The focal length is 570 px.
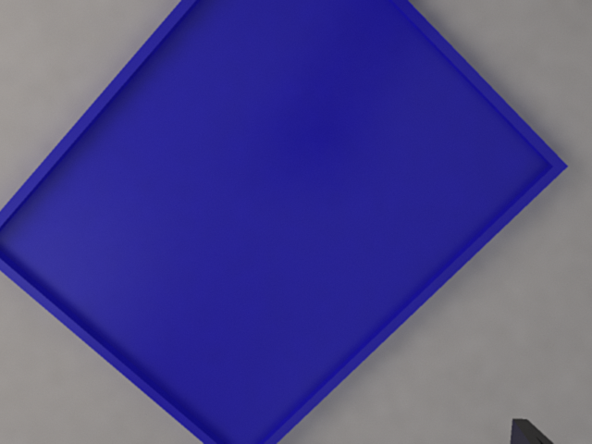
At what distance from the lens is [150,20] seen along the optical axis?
34.1 centimetres

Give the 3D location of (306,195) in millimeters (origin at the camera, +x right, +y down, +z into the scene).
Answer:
(7, -16, 355)

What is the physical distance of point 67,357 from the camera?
0.384 meters

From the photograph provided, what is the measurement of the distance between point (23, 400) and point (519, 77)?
0.383m

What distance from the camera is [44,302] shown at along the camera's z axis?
1.201ft

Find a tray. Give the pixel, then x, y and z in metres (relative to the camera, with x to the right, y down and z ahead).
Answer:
[266, 203], at (-0.018, -0.011, 0.357)

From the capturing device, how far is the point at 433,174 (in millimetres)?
350

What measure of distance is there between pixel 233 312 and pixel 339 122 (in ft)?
0.453

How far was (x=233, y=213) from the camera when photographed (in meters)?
0.359

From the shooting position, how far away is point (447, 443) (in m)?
0.387

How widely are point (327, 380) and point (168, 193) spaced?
0.516ft

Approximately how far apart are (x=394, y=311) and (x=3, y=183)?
0.260 m

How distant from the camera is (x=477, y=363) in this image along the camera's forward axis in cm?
37.6

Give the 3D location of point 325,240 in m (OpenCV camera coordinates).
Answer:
(0.018, 0.012, 0.360)

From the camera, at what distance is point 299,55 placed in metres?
0.339
